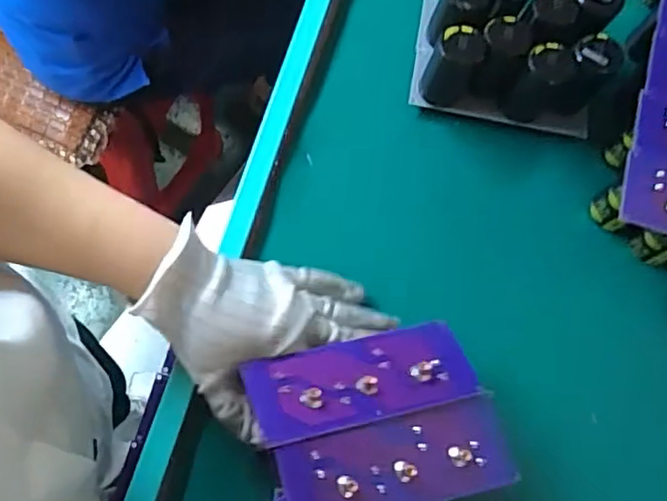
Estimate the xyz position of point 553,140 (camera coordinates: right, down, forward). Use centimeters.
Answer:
(16.8, -8.6, 53.6)

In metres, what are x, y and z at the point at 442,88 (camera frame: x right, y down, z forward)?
(0.079, -0.124, 0.509)

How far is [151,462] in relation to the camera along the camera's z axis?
15.60 inches

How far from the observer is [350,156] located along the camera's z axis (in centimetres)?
54.1

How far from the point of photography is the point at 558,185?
1.777ft

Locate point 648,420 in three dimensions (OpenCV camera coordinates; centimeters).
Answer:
(23.7, 13.4, 52.4)

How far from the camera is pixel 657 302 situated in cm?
53.2

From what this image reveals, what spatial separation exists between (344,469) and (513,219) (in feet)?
0.95

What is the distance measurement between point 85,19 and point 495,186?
594 millimetres

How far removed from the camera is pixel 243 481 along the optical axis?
40.0 cm

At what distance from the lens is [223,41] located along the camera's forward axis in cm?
100.9

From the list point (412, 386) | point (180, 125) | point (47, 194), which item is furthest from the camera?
point (180, 125)

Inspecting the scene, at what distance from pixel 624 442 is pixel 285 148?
35.4cm

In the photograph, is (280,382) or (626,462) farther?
(626,462)

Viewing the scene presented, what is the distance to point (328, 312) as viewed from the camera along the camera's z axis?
413 millimetres

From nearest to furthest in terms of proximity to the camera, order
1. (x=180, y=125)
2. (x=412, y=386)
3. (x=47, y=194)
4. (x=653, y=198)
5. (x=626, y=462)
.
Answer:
(x=47, y=194), (x=412, y=386), (x=653, y=198), (x=626, y=462), (x=180, y=125)

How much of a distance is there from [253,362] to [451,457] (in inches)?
5.03

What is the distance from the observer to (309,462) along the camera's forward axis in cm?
34.3

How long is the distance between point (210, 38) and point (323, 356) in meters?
0.77

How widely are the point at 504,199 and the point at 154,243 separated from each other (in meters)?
0.31

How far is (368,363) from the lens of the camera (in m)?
0.39

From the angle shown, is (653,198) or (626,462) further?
(626,462)

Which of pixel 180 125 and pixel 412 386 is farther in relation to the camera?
pixel 180 125
